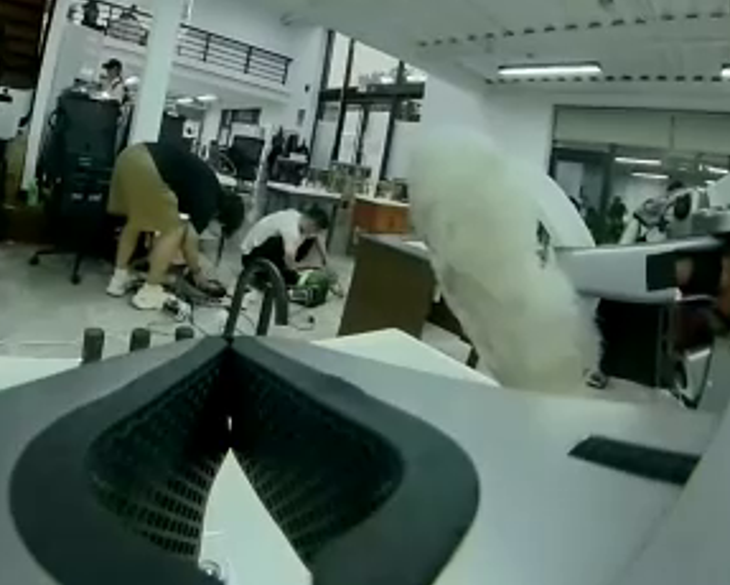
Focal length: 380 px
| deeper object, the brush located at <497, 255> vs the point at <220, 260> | the point at <220, 260> |
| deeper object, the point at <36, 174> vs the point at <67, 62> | the point at <67, 62> |
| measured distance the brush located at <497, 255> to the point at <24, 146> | 3.27m |
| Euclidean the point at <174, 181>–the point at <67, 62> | 2.70m |
